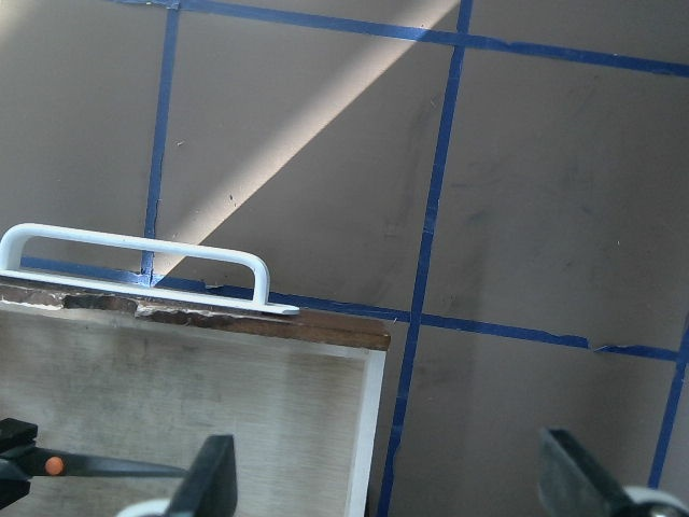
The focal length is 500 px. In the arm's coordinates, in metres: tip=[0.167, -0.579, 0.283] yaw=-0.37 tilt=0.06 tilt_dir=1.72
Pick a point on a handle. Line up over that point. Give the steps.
Handle: pixel (15, 237)
Going straight down, the gripper lands at: (376, 347)
Offset right in the picture ≈ -0.215 m
Offset up in the picture ≈ 0.070 m
Picture right, in the arm's axes = (cos(yaw), sin(yaw)) = (cos(-0.37), sin(-0.37)) = (0.932, -0.362)
Picture up, in the arm's axes = (-sin(yaw), cos(yaw)) = (0.362, 0.932)
Move = offset right · picture right + offset up · picture up = -0.215 · (0.932, -0.362) + 0.070 · (0.362, 0.932) = (-0.175, 0.143) m
Target = tip + move = (0.167, -0.579) + (-0.175, 0.143) = (-0.008, -0.436) m
Distance to move = √((-0.175)² + 0.143²) = 0.226 m
Lined up before moving (within 0.02 m)? 0.226 ≥ 0.02, so no
